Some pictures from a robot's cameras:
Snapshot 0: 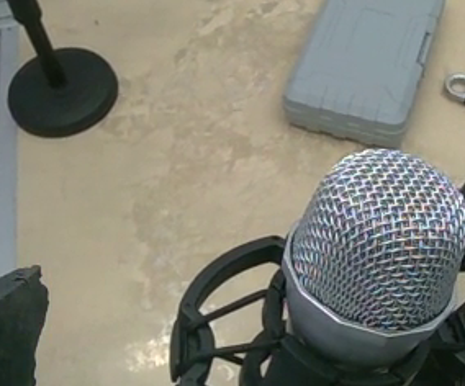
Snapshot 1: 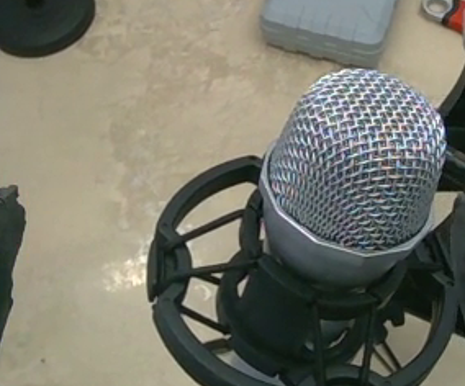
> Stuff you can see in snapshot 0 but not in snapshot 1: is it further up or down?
up
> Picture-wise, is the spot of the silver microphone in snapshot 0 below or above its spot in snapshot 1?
below
